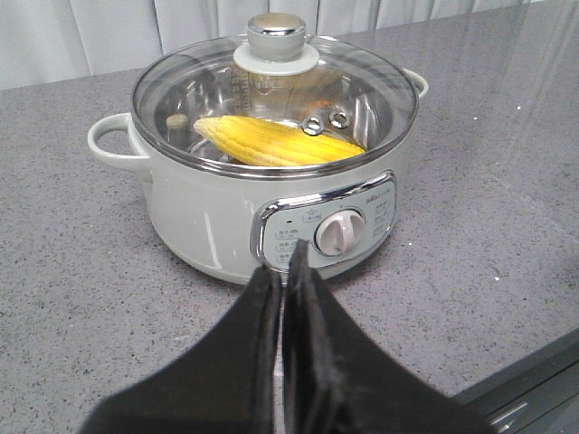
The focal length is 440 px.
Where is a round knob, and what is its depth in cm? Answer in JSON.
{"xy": [338, 234], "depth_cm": 31.5}
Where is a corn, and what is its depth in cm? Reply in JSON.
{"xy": [260, 142], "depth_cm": 40.4}
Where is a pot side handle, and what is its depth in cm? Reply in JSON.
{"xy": [118, 122], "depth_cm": 36.7}
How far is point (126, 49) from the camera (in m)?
0.691
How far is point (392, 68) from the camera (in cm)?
40.1
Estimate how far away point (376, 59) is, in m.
0.416
